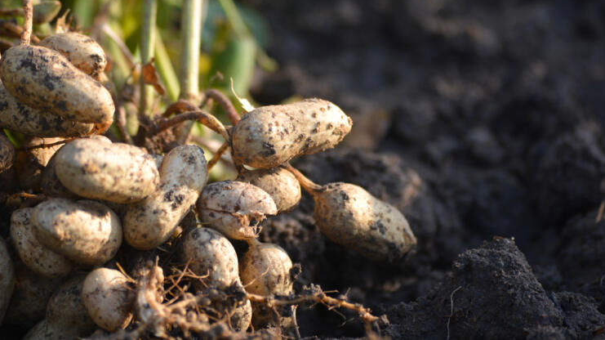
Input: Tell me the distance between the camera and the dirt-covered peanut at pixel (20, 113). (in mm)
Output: 261 mm, roughly.
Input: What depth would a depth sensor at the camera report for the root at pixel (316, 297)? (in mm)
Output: Roughly 259 mm.
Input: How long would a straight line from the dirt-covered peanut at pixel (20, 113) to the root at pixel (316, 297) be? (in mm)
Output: It's about 95 mm.
